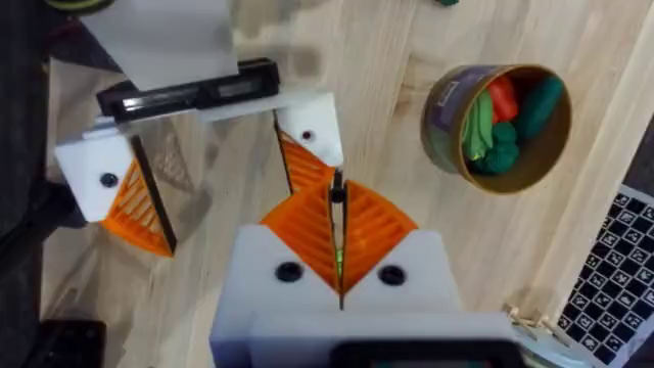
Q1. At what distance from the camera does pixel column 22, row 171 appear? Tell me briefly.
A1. Approximately 1198 mm.

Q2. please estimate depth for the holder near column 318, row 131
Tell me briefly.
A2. It's about 254 mm away.

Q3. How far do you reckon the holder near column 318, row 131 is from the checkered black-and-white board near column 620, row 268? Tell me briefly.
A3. approx 1650 mm

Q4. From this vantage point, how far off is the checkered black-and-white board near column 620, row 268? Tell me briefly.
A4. The depth is 1416 mm.

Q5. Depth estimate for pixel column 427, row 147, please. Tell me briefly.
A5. I'd estimate 480 mm.

